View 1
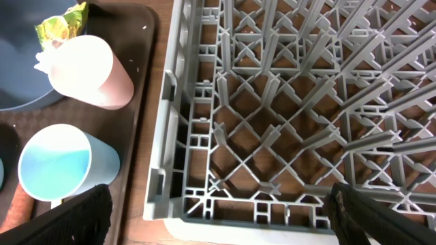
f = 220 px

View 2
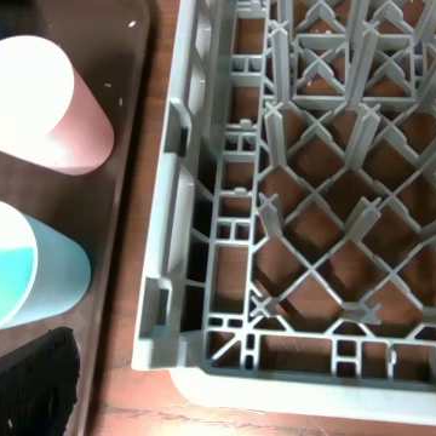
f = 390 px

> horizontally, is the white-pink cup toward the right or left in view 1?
left
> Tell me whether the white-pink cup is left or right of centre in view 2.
left
